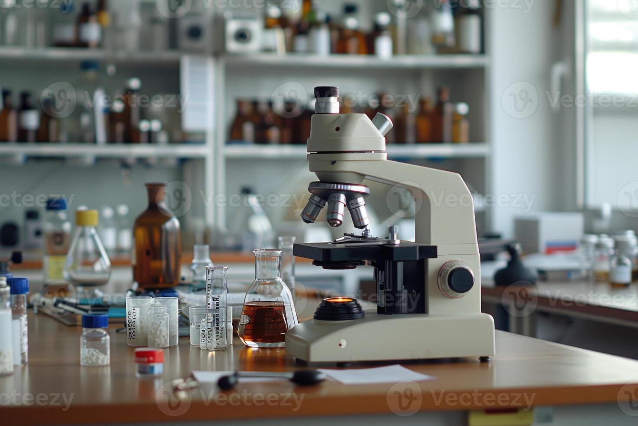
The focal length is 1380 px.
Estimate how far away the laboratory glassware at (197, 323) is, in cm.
182.7
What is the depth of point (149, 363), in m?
1.659
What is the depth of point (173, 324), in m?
1.833
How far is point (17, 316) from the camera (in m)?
1.716
